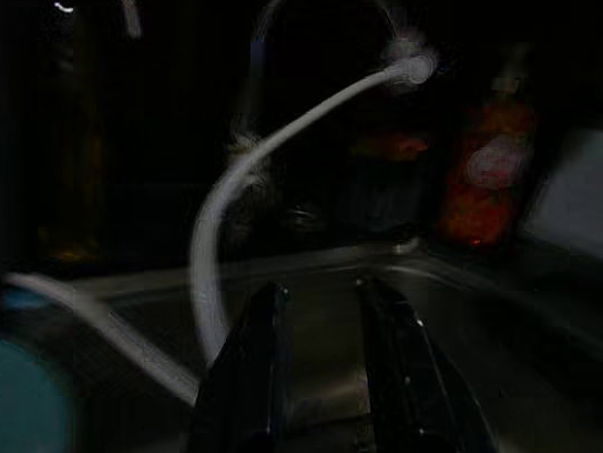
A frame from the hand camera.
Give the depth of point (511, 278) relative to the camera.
about 59.0 cm
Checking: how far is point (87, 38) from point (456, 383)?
about 41.1 cm
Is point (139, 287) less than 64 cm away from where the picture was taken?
yep
